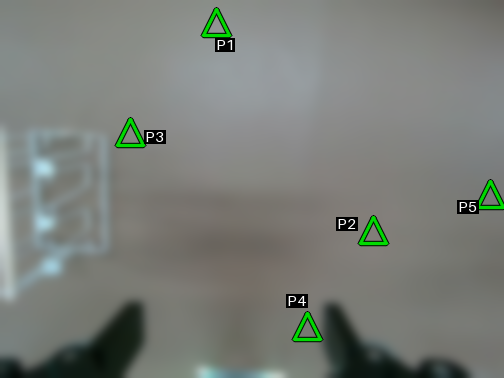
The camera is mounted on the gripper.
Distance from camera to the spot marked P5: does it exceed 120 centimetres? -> No
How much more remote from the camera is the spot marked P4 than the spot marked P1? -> 14 centimetres
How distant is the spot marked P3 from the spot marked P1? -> 25 centimetres
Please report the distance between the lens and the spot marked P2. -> 62 centimetres
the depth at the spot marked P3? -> 57 centimetres
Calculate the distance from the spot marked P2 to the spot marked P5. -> 25 centimetres
